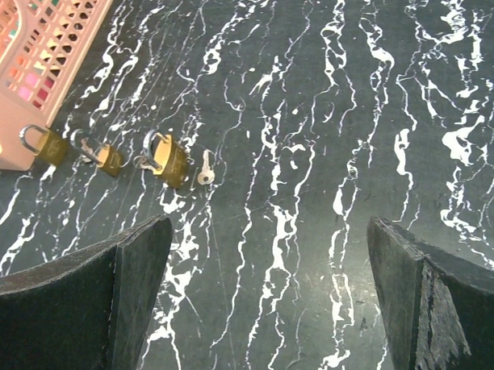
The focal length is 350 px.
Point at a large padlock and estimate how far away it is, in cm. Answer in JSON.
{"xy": [50, 149], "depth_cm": 43.2}
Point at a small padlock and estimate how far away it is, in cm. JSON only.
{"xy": [102, 154], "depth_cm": 40.3}
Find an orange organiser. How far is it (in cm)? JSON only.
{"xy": [19, 28], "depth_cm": 43.0}
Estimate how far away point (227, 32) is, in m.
0.480
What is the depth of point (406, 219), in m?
0.324
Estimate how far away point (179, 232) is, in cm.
36.9
